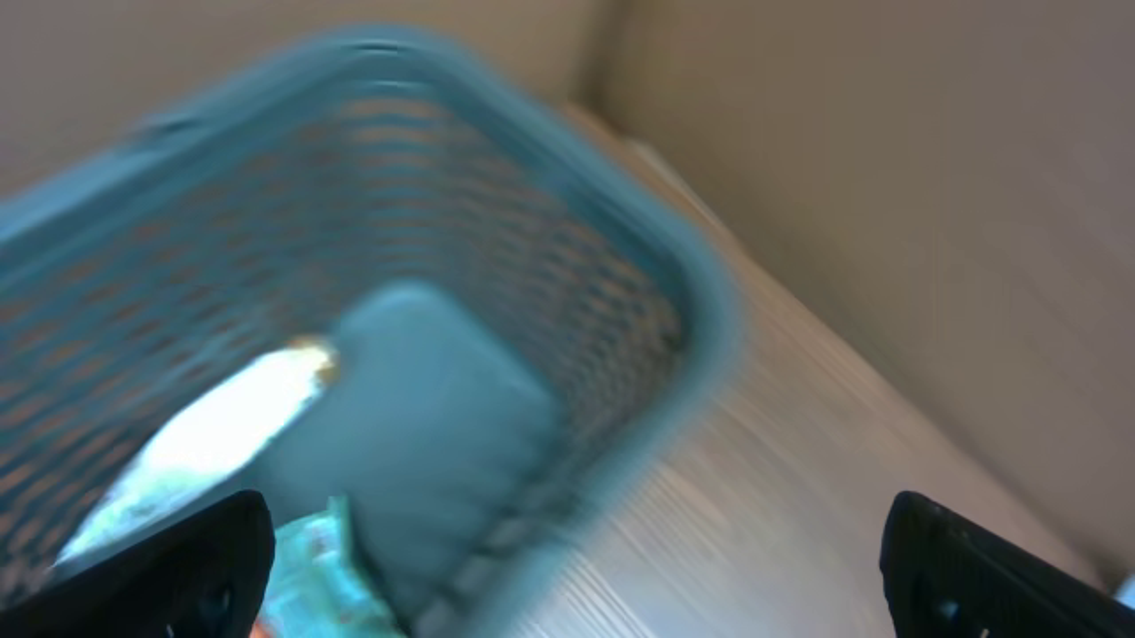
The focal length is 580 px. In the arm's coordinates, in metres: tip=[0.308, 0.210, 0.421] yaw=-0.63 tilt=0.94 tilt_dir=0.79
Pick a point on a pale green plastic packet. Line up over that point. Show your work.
Pale green plastic packet: at (325, 603)
Spot straight below the gripper: (461, 590)
Gap right in the image ≈ -0.095 m
Gap up in the image ≈ -0.010 m
Image right, in the arm's axes = (cos(yaw), sin(yaw)) = (cos(-0.63), sin(-0.63)) = (0.808, -0.589)
Image up, in the arm's axes = (-sin(yaw), cos(yaw)) = (0.589, 0.808)
Move = gap right * image right + gap up * image up = -0.095 * (0.808, -0.589) + (-0.010) * (0.589, 0.808) = (-0.083, 0.048) m
Goal = tip + move = (0.308, 0.210) + (-0.083, 0.048) = (0.225, 0.258) m
Length of the move = sqrt((-0.083)^2 + 0.048^2) = 0.096 m
Lined up before moving (within 0.02 m)? 0.096 >= 0.02, so no
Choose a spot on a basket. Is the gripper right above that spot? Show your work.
Basket: at (360, 202)
Spot straight below the gripper: (461, 590)
Gap right in the image ≈ -0.105 m
Gap up in the image ≈ 0.259 m
Image right, in the arm's axes = (cos(yaw), sin(yaw)) = (cos(-0.63), sin(-0.63)) = (0.808, -0.589)
Image up, in the arm's axes = (-sin(yaw), cos(yaw)) = (0.589, 0.808)
Move = gap right * image right + gap up * image up = -0.105 * (0.808, -0.589) + 0.259 * (0.589, 0.808) = (0.068, 0.271) m
Goal = tip + move = (0.308, 0.210) + (0.068, 0.271) = (0.376, 0.481) m
Length of the move = sqrt(0.068^2 + 0.271^2) = 0.279 m
Lined up (within 0.02 m)? 0.279 >= 0.02, so no
